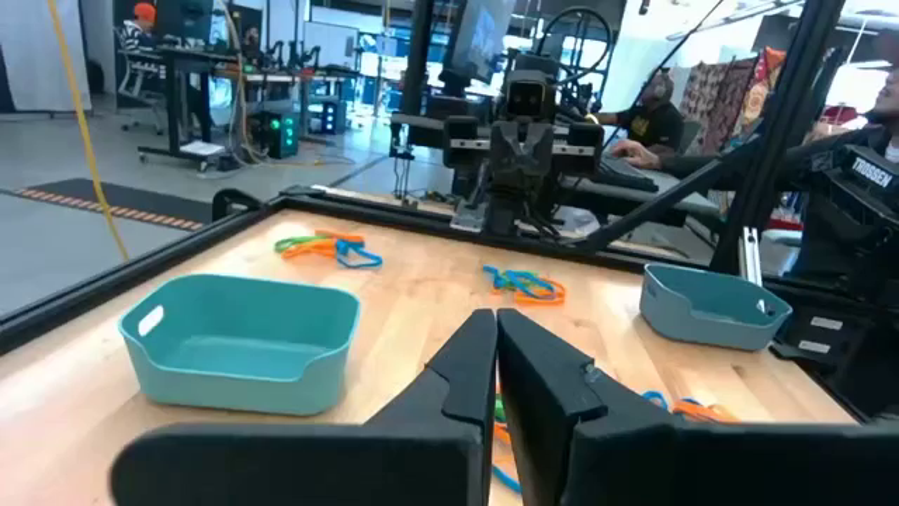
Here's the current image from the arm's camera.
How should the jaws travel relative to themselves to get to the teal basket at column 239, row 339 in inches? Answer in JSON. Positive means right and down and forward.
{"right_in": -7.7, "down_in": 5.6, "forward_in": 9.6}

